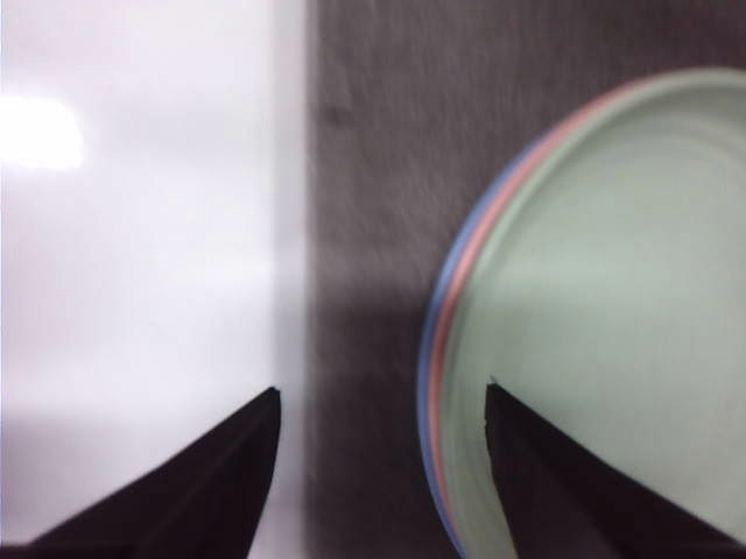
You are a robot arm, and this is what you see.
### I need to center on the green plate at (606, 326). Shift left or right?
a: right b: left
a

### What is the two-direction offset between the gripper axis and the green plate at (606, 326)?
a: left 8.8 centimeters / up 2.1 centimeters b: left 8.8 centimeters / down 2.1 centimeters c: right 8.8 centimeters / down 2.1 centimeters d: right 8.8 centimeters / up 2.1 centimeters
c

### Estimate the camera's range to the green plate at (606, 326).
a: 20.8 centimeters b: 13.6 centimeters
a

